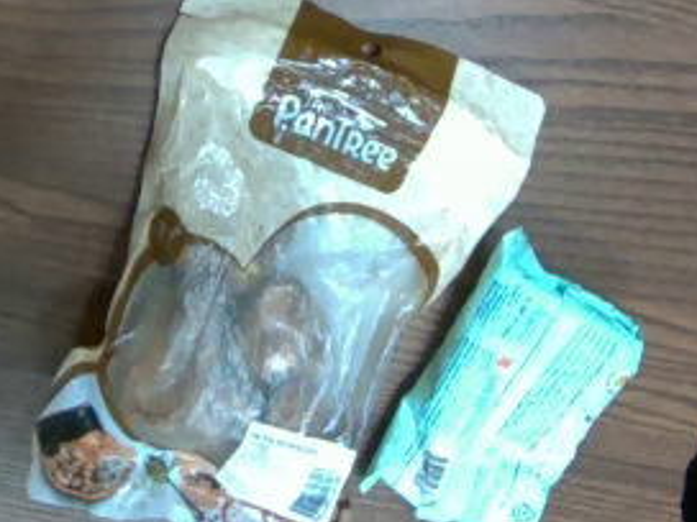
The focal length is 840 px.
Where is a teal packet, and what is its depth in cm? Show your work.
Position in the image: (524, 377)
Edge pixels: (436, 520), (580, 287)
Apparent span = sqrt((580 - 436)^2 + (520 - 287)^2) = 274 px
Actual span: about 11.6 cm
Depth = focal length * actual span / apparent span = 840 * 11.6 / 274 = 35.6 cm
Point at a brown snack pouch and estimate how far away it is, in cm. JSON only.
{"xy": [342, 142], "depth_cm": 33.5}
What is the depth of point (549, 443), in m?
0.346
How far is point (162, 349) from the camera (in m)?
0.319
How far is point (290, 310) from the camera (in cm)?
33.2
